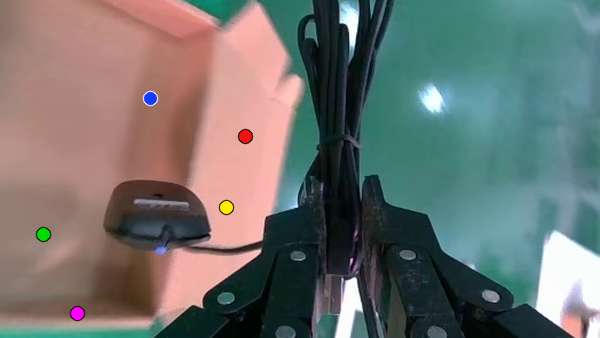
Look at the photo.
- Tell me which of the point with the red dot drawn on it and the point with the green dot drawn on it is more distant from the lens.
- The point with the red dot drawn on it.
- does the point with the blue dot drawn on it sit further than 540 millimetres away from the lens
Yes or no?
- No.
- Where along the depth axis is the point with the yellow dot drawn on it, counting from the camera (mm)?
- Roughly 439 millimetres.
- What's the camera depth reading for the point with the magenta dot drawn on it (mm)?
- Roughly 340 millimetres.
